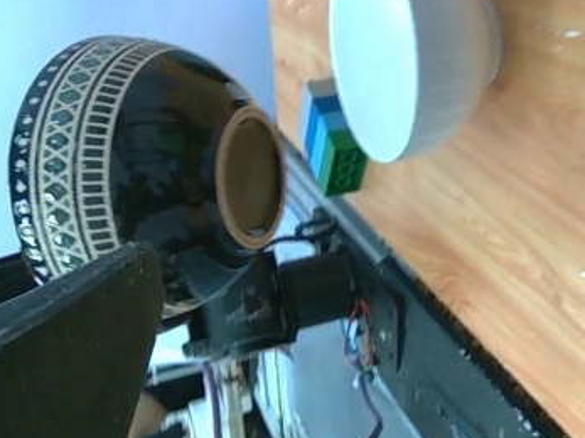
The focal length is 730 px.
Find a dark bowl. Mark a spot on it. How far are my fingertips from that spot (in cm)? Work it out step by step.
Where the fingertips would meet: at (373, 260), depth ≈ 14.9 cm
Dark bowl: at (149, 159), depth ≈ 23.4 cm
Ahead = object depth − fingertip depth = 23.4 − 14.9 = 8.5 cm
Right of the fingertips ≈ -7.6 cm
Down from the fingertips ≈ -2.2 cm
Distance = √(ahead² + right² + down²) = √(8.5² + (-7.6)² + (-2.2)²) = 11.6 cm
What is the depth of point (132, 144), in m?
0.23
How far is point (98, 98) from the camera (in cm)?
23.7
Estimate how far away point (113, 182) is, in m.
0.23
